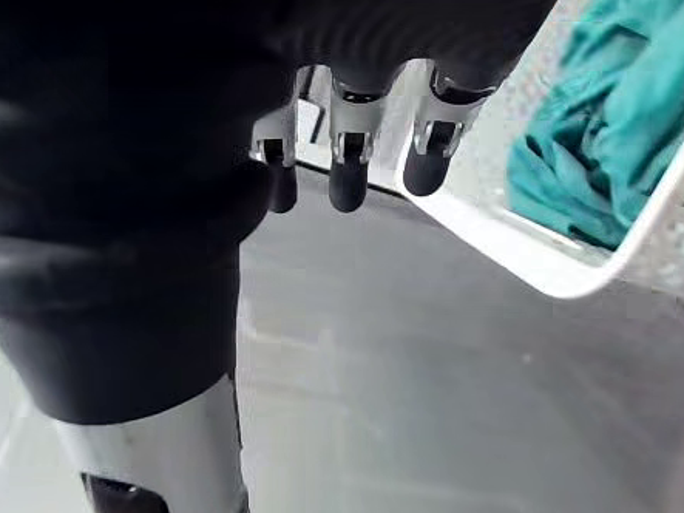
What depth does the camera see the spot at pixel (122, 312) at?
approx. 5.4 centimetres
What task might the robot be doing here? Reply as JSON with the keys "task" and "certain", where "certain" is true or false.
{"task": "handling cloth or a container holding cloth", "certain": false}
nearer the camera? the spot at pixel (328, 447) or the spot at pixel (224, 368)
the spot at pixel (224, 368)
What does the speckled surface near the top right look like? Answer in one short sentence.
It is pale with small grey speckles or blotches.
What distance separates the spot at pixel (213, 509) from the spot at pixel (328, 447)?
approx. 20.6 centimetres
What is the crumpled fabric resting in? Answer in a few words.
A white container
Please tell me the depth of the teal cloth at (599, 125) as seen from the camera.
approx. 29.0 centimetres
